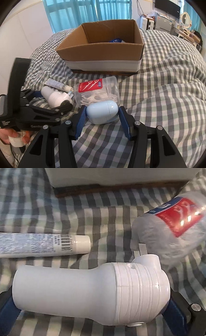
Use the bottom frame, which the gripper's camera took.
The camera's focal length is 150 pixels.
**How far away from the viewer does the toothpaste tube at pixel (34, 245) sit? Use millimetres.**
About 131 millimetres from the camera.

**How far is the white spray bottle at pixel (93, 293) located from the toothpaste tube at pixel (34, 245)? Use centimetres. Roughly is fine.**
They're about 8 centimetres apart.

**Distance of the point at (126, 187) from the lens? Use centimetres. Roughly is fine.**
18 centimetres.

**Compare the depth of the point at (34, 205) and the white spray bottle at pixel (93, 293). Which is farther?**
The point at (34, 205) is more distant.

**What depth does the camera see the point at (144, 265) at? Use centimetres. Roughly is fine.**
Around 9 centimetres.

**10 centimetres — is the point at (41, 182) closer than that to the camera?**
no

